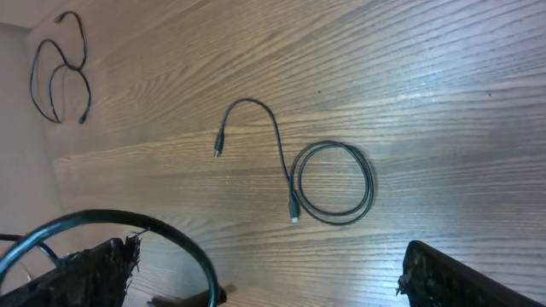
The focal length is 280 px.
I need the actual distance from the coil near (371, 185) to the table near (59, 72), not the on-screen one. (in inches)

Straight-line distance, the coil near (371, 185) to the table near (59, 72): 33.1 inches.

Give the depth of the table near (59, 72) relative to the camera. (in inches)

In this image, the depth of the table near (59, 72) is roughly 29.1 inches.

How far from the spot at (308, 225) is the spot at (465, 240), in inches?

The vector from the spot at (465, 240) to the spot at (308, 225) has a length of 7.5 inches.

